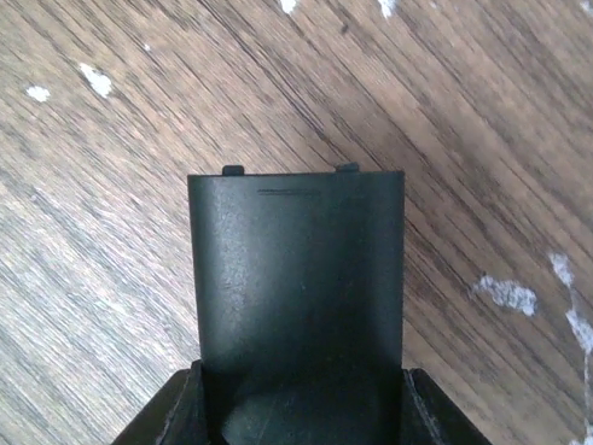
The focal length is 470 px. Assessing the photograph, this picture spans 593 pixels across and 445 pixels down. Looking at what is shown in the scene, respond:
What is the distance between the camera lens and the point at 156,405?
0.249 ft

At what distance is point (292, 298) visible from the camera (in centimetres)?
8.3

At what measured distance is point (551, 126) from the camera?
0.110 metres

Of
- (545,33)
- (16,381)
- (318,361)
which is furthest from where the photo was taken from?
(16,381)

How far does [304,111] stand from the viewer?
117 mm

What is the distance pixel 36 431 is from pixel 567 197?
0.155 meters

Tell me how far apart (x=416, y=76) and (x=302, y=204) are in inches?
2.10

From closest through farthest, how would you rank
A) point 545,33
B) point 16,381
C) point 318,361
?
point 318,361 → point 545,33 → point 16,381

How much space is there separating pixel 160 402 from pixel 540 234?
3.66 inches

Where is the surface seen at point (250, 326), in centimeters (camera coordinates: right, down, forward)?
(-0.8, 1.9, 8.5)

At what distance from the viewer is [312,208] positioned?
80 mm

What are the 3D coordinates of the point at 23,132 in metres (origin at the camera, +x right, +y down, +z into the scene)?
(-0.072, -0.024, 0.127)

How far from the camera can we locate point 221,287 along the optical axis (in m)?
0.085

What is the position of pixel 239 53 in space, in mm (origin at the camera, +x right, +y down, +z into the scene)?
(-14, -42, 118)

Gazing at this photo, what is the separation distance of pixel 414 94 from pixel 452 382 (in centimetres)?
7.3

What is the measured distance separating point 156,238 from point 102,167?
0.92 inches

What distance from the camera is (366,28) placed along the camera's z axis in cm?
11.3

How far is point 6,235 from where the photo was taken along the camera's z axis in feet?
0.427

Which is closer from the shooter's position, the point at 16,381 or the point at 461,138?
the point at 461,138

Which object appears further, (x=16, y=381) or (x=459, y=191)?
(x=16, y=381)

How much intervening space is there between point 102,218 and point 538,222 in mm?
111

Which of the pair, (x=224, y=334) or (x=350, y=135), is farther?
(x=350, y=135)

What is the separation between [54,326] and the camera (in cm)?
13.1
